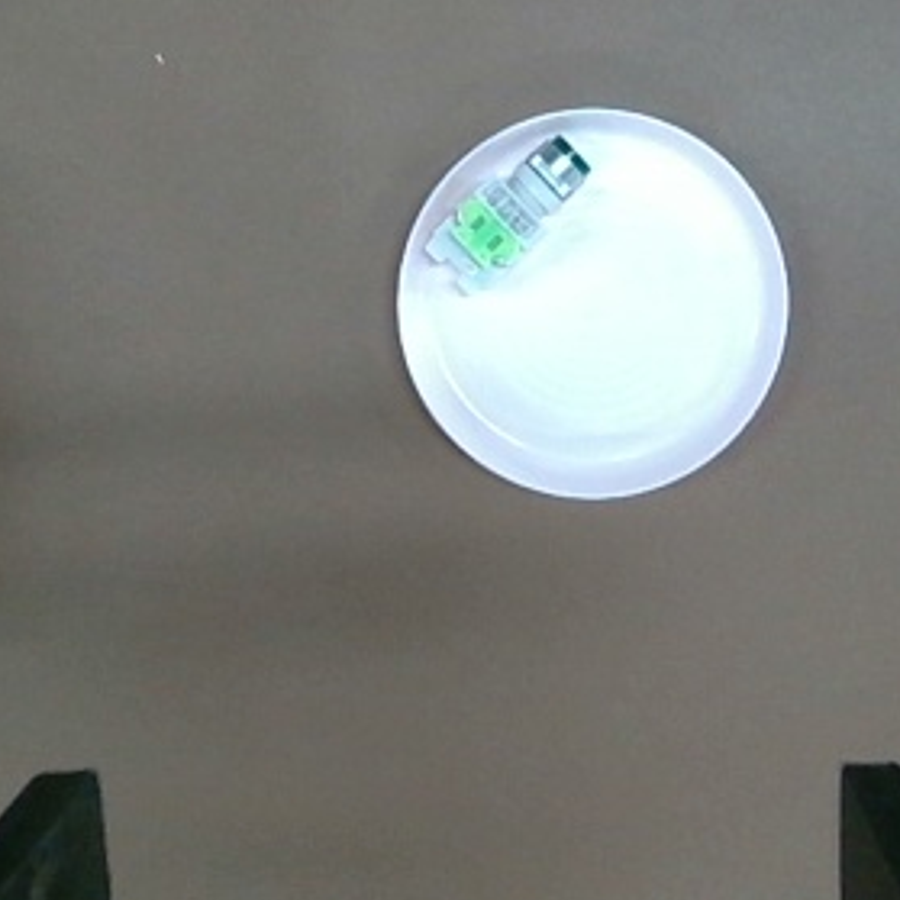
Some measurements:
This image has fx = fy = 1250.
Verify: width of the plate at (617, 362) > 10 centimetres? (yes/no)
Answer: yes
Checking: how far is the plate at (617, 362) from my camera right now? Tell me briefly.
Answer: Along the camera's viewing axis, the plate at (617, 362) is 60.7 centimetres out.
